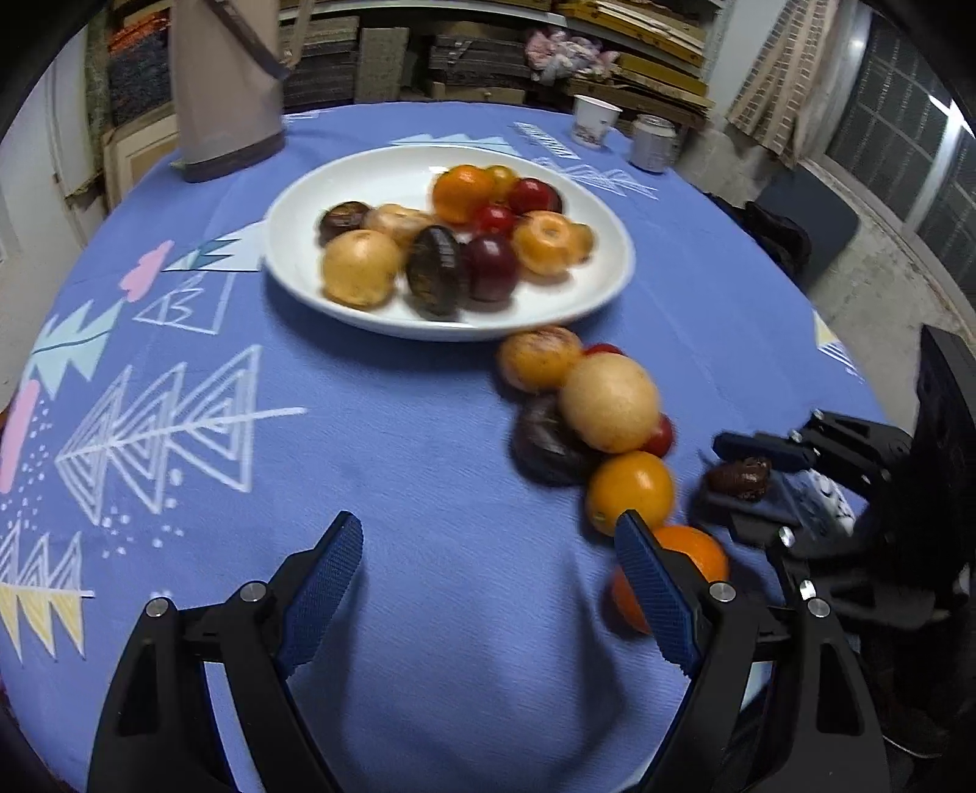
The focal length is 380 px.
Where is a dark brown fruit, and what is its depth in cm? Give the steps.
Position in the image: (550, 452)
Opposite edges: (521, 410), (581, 484)
Size in the image = √((581 - 521)² + (484 - 410)²) = 95 px
Actual size ≈ 4.1 cm
Distance = focal length · actual size / size in the image = 380 · 4.1 / 95 = 16.4 cm
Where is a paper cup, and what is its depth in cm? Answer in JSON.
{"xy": [595, 116], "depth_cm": 43.0}
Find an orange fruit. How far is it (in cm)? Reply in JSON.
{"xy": [635, 480], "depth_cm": 14.0}
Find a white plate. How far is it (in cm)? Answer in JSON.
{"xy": [398, 174], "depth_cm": 28.0}
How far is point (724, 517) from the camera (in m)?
0.145
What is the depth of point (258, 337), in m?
0.186
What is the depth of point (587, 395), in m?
0.143
